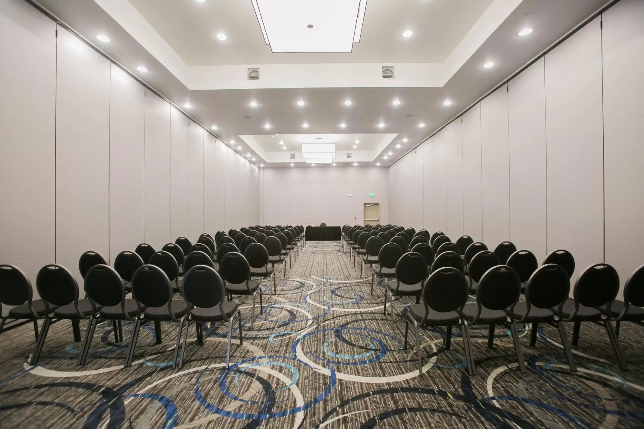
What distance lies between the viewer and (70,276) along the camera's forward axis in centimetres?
294

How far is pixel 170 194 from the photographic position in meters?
7.99

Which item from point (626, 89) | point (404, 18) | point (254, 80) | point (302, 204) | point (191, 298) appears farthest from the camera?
point (302, 204)

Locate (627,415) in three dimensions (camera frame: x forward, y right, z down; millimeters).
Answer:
(2234, 2416, 1590)

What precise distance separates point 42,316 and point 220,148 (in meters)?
9.98

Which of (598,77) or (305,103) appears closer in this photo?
(598,77)

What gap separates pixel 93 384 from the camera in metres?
2.69

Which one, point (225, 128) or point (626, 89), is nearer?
point (626, 89)

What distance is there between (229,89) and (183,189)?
3.55 metres

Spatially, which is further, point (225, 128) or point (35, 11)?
point (225, 128)

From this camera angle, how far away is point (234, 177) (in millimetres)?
13844

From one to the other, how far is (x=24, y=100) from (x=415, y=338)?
631cm

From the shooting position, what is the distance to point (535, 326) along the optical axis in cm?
340

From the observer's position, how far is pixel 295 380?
108 inches

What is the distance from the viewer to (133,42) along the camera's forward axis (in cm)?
512

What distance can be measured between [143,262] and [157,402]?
258 centimetres

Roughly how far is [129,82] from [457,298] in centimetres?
770

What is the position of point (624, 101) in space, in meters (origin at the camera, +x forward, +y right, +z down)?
(4.01, 4.30, -1.60)

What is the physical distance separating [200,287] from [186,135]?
7525 mm

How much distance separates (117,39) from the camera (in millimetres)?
5059

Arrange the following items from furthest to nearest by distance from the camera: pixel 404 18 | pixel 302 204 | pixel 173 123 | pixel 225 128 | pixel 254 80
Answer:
pixel 302 204 → pixel 225 128 → pixel 173 123 → pixel 254 80 → pixel 404 18

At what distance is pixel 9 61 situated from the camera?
153 inches

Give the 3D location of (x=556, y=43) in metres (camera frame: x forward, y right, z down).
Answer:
(5.16, 4.28, -3.13)
